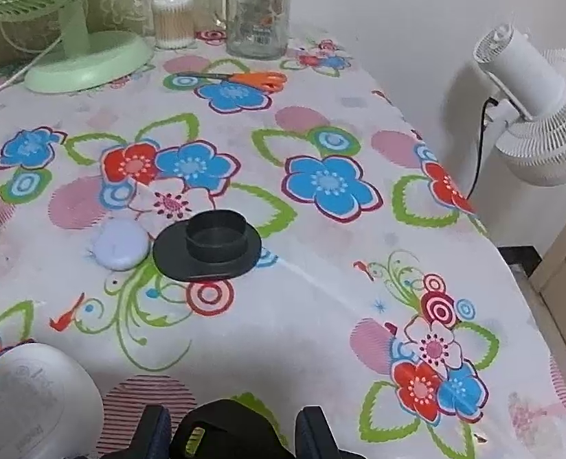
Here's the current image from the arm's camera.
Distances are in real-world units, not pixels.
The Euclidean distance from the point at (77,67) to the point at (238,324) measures 398 millimetres.
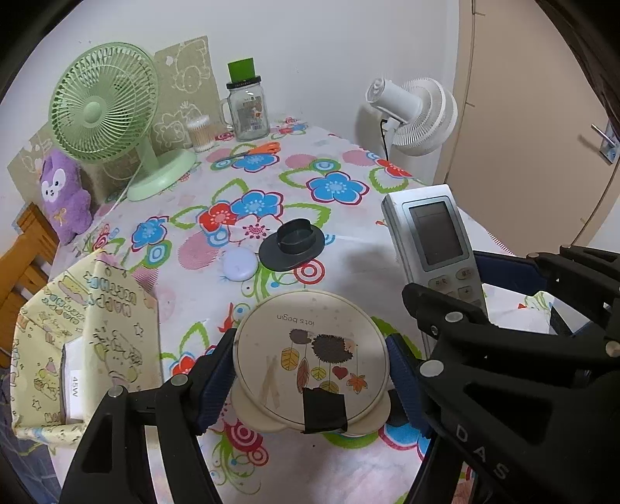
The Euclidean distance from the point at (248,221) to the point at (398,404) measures 253 millimetres.
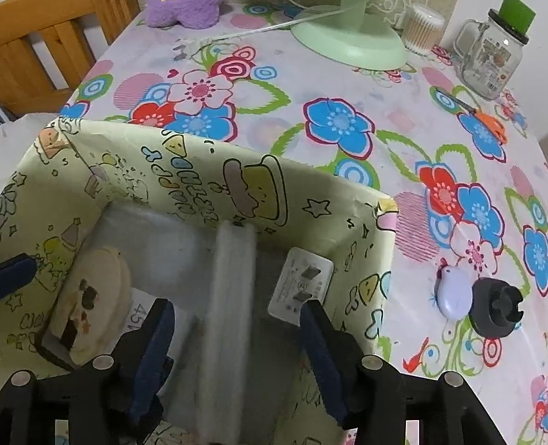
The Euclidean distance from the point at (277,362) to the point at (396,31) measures 513 millimetres.
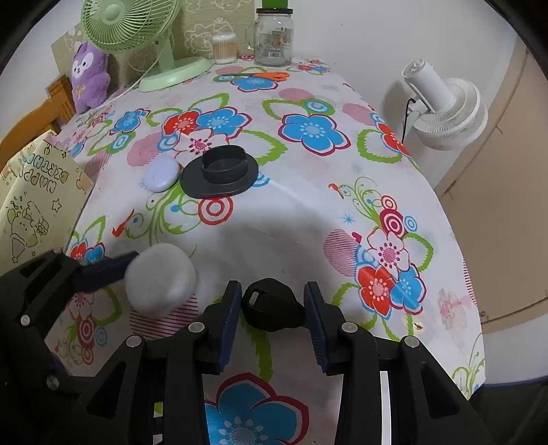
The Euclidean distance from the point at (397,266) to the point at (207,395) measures 165 millimetres.
